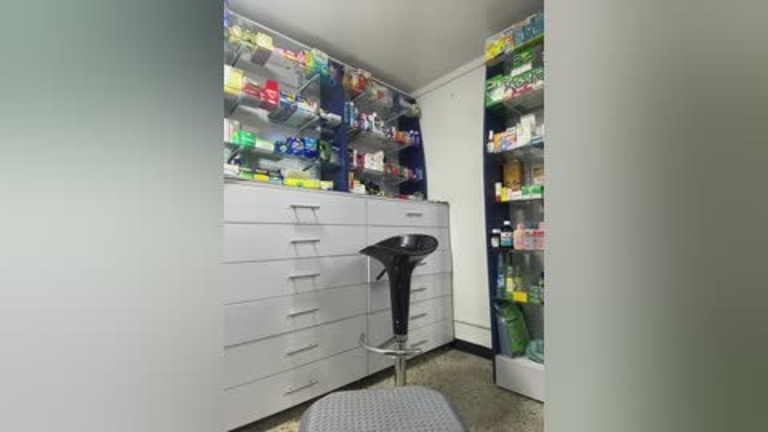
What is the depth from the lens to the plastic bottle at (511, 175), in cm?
200.0
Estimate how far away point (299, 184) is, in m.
1.909
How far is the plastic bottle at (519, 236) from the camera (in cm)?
182.5
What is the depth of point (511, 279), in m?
1.892
